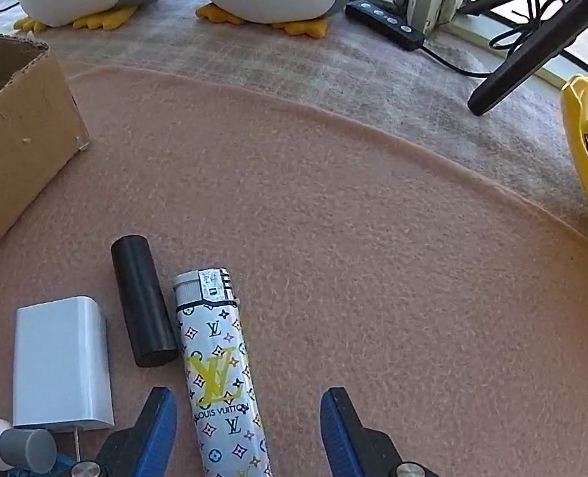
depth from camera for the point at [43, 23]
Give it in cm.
28.6 cm
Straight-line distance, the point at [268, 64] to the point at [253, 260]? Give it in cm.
14.9 cm
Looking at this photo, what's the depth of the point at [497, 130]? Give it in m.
0.228 m
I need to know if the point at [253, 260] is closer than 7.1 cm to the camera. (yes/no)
No
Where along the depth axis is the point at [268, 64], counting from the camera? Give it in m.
0.242 m
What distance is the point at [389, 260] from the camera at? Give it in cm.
16.6 cm
